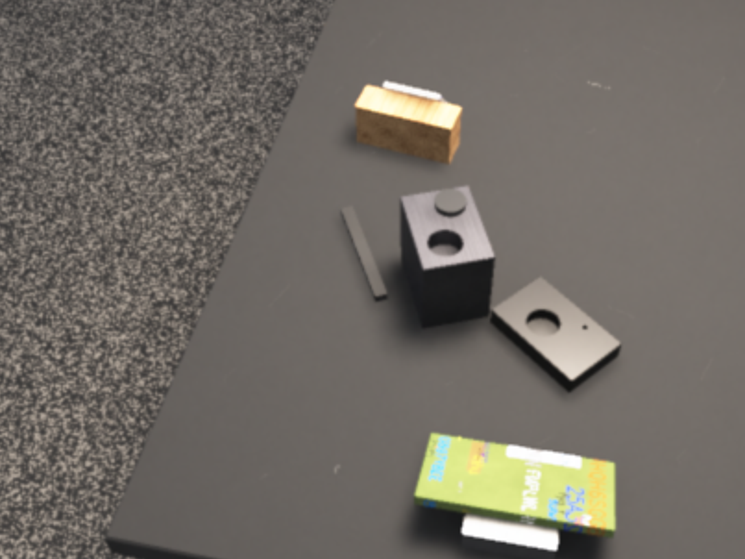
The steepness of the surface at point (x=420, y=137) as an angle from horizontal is 90 degrees.
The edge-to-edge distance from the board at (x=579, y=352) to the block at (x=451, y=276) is 0.5 cm.
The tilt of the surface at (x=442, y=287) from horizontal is 90 degrees.
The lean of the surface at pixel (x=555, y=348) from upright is 89 degrees.
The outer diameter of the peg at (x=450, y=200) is 2.8 cm.
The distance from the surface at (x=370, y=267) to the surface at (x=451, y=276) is 10.7 cm.
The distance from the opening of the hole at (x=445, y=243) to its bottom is 1.9 cm.
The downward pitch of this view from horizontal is 50 degrees.
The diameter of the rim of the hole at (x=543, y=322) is 3.0 cm.
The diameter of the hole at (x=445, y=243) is 3.1 cm.
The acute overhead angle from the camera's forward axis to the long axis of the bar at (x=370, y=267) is 15 degrees.
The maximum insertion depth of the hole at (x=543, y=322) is 1.4 cm.
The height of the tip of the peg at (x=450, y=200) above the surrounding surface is 0.6 cm.
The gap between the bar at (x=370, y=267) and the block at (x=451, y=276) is 2.3 cm.
